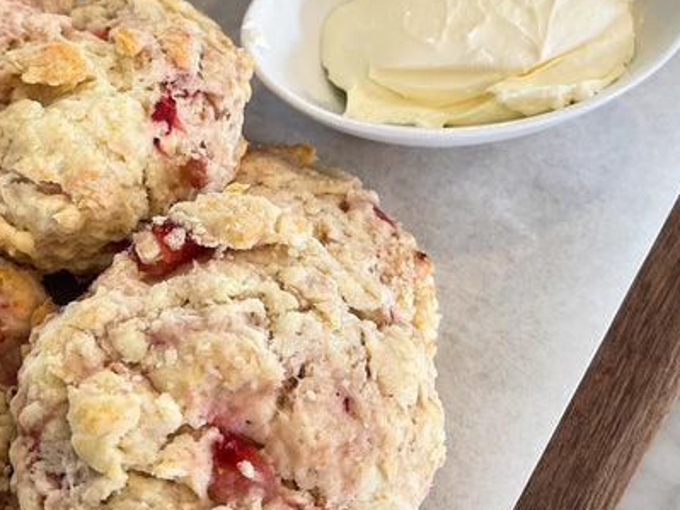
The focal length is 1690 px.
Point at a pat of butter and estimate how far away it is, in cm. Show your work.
Position in the image: (476, 46)
Edges: (322, 60), (633, 33)
Size in pixels = √((633 − 322)² + (60 − 33)²) = 312 px
Real size ≈ 7.5 cm
Distance = focal length × real size ÷ size in pixels = 1690 × 7.5 ÷ 312 = 40.6 cm
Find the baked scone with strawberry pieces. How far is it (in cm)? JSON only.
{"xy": [236, 418], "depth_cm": 32.8}
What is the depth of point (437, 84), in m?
0.405
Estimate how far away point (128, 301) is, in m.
0.338
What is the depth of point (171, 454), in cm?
32.1
